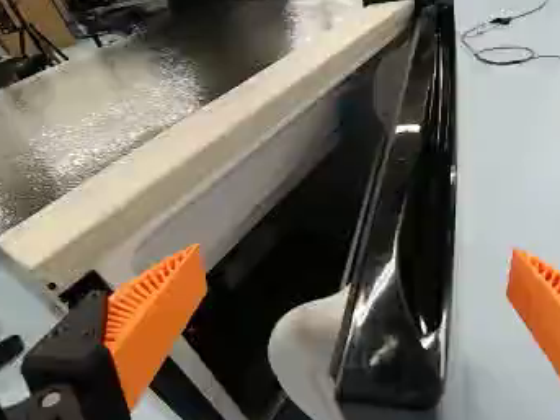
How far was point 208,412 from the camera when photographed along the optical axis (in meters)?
0.328

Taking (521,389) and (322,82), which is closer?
(322,82)

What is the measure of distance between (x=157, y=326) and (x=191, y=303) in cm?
2.9

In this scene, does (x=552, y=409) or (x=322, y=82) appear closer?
(x=322, y=82)

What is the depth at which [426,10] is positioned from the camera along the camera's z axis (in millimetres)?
403

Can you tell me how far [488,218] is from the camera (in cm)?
113.6

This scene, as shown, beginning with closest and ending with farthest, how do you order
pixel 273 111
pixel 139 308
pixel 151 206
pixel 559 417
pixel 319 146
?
1. pixel 139 308
2. pixel 151 206
3. pixel 273 111
4. pixel 319 146
5. pixel 559 417

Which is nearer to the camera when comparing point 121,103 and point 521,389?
point 121,103

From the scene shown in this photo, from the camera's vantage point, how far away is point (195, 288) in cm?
18.8

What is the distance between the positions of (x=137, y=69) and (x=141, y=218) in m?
0.249

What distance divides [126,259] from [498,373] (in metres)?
0.869

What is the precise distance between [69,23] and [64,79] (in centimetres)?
500.9

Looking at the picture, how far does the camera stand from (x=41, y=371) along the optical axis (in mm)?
123

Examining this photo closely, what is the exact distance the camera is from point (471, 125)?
155.4 cm

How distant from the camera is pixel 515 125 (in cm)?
146.5

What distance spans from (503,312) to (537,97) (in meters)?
1.200

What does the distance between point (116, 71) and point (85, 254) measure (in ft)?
0.926

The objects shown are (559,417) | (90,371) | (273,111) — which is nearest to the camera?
(90,371)

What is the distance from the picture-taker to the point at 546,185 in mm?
1171

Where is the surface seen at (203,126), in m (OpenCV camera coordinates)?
(-0.051, -0.057, 0.279)

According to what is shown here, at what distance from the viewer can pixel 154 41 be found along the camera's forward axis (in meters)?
0.507

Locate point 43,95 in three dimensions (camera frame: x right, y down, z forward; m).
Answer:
(-0.234, -0.117, 0.434)

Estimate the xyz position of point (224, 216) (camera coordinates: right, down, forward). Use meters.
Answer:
(-0.046, 0.005, 0.359)
